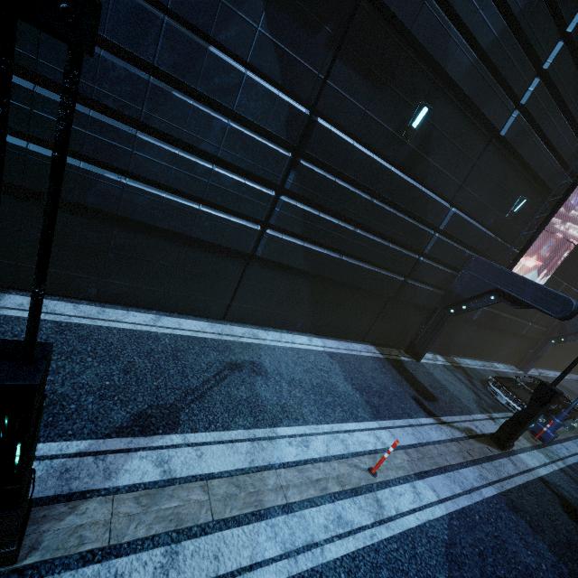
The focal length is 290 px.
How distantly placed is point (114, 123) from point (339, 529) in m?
8.02

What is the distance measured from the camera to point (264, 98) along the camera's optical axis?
598cm

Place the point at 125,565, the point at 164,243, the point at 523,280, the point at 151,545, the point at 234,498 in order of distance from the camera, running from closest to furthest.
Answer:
the point at 125,565
the point at 151,545
the point at 234,498
the point at 164,243
the point at 523,280

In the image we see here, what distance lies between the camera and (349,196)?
7.92 metres

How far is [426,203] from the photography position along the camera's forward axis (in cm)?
915

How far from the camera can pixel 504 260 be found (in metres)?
12.5

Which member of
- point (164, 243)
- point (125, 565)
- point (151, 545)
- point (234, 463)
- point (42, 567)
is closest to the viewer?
point (42, 567)

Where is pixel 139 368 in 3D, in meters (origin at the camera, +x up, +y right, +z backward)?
(-1.60, -2.99, -5.77)

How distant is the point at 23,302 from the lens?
19.6 feet

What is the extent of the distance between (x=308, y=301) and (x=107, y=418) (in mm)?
6307

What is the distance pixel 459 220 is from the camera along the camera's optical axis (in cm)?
1013

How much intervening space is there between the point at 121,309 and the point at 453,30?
10.3 metres

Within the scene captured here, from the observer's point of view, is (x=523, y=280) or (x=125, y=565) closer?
(x=125, y=565)

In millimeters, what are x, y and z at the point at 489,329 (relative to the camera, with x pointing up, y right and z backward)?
(-2186, 10880, -15719)

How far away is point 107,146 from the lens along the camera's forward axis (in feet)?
17.6

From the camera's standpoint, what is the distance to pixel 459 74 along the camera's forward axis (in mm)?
7383

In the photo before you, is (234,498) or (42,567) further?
(234,498)

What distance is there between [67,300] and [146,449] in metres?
4.18

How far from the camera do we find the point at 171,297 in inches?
300

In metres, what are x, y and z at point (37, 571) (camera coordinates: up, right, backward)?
(-2.91, -2.60, -2.98)

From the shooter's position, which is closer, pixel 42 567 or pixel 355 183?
pixel 42 567

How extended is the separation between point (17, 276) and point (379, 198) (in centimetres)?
909

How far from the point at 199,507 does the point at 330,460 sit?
2810 millimetres
